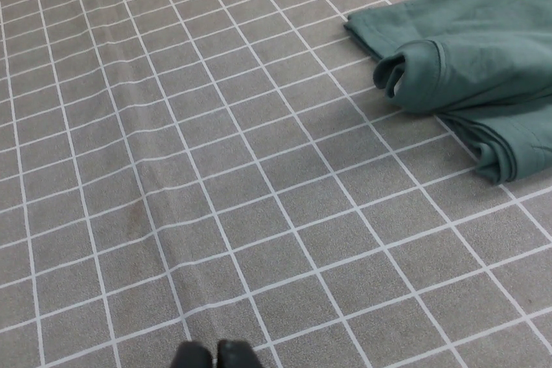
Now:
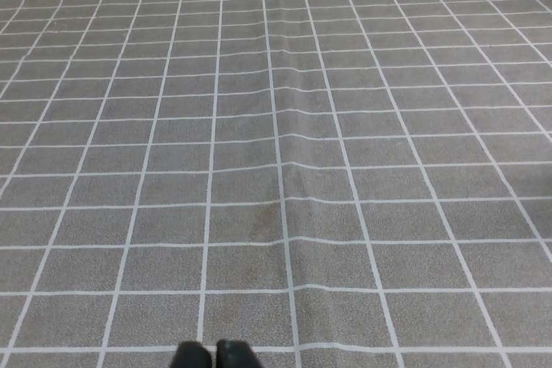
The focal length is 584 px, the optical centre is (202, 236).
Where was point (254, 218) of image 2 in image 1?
[126, 218]
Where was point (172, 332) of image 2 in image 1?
[90, 335]
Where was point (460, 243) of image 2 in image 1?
[278, 194]
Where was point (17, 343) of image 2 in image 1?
out of view
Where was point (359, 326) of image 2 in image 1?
[221, 285]
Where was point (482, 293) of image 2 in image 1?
[298, 230]
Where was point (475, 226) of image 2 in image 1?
[287, 175]
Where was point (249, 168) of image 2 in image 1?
[110, 174]
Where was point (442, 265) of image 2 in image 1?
[269, 217]
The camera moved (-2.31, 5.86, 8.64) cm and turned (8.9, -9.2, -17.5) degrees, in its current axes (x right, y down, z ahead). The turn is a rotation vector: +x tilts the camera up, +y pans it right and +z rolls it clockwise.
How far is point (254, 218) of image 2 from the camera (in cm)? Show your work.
Same point in image 1: (126, 218)
Lens distortion: small
With the camera's turn undone = (126, 218) rotated by (-8.9, 9.2, 17.5) degrees = (214, 300)
Shift in y = 300 − 218 = 82 px
Pixels from centre = 300 − 236 = 64 px
Depth = (focal length × move down − pixels from centre × move ahead) / shift = (584 × 5.86 − 64 × 8.64) / 82 = (3422.24 − 552.96) / 82 = 2869.28 / 82 = 35.0 cm
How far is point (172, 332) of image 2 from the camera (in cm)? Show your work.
Same point in image 1: (90, 335)
Lens distortion: small
With the camera's turn undone = (90, 335) rotated by (-8.9, 9.2, 17.5) degrees = (143, 402)
Shift in y = 402 − 332 = 70 px
Pixels from centre = 402 − 236 = 166 px
Depth = (focal length × move down − pixels from centre × move ahead) / shift = (584 × 5.86 − 166 × 8.64) / 70 = (3422.24 − 1434.24) / 70 = 1988 / 70 = 28.4 cm
